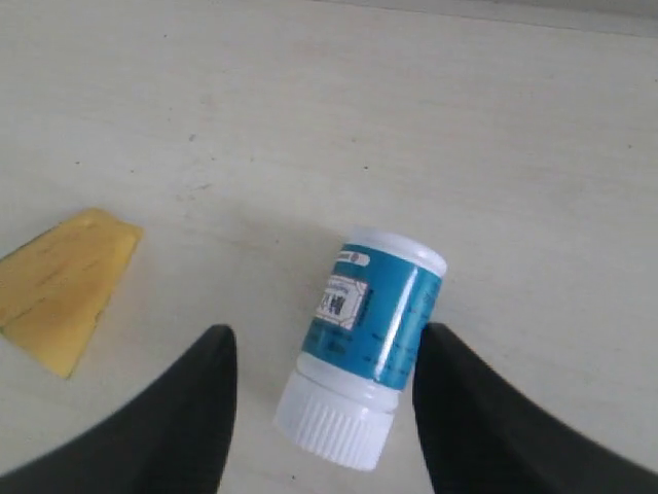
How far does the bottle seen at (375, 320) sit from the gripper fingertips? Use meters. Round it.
0.04 m
